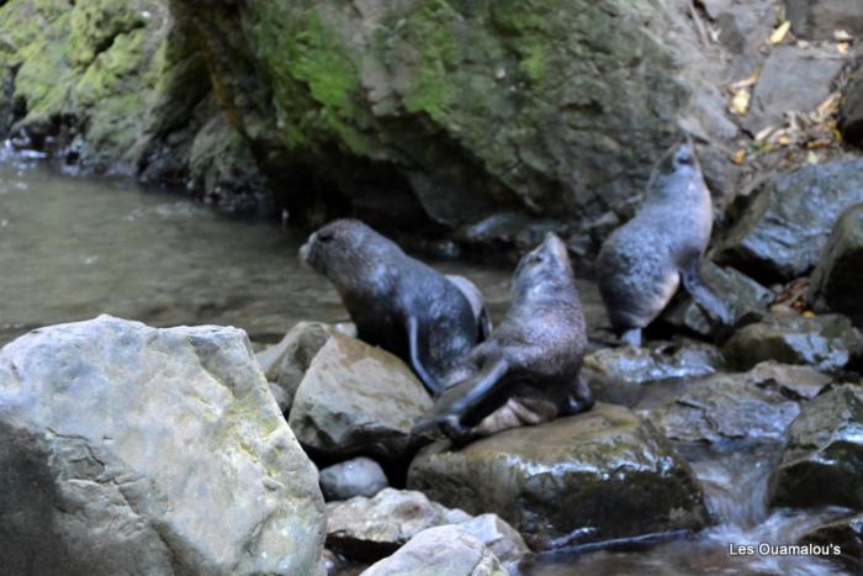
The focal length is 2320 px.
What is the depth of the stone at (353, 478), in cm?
1037.2
